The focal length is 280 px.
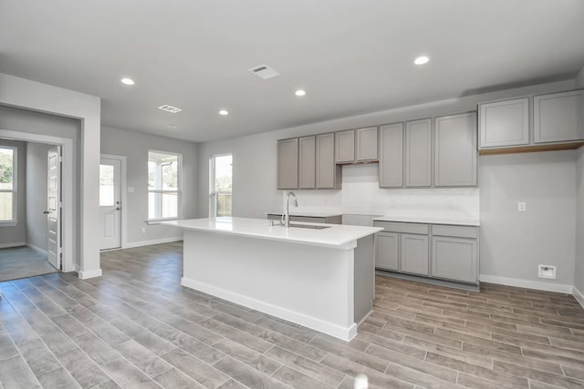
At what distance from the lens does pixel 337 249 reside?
2396 mm

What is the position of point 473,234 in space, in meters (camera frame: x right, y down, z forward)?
(2.25, 0.50, 3.47)

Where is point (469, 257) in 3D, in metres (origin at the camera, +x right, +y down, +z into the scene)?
(2.22, 0.79, 3.49)

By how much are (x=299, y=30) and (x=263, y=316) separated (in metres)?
2.68

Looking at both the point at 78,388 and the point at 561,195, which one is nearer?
the point at 78,388

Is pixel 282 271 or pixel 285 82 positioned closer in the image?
pixel 282 271

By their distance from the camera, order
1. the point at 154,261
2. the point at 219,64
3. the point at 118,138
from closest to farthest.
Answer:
the point at 219,64 → the point at 154,261 → the point at 118,138

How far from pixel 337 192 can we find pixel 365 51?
9.35 feet

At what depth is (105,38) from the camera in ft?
8.34

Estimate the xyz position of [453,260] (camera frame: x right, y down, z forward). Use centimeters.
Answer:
(208, 85, 360)

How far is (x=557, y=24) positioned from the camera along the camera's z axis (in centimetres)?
228

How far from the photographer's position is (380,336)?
239cm

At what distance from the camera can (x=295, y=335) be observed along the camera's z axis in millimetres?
2408

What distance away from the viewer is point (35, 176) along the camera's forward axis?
596 centimetres

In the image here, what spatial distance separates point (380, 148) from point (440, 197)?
3.75 feet

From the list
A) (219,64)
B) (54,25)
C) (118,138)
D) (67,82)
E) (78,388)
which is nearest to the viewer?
(78,388)

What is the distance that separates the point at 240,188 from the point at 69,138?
3358 millimetres

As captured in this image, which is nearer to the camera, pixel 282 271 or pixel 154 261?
pixel 282 271

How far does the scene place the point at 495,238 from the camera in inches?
149

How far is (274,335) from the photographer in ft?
7.91

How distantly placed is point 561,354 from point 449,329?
742mm

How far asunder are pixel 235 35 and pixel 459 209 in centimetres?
367

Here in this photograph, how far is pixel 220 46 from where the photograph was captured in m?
2.67
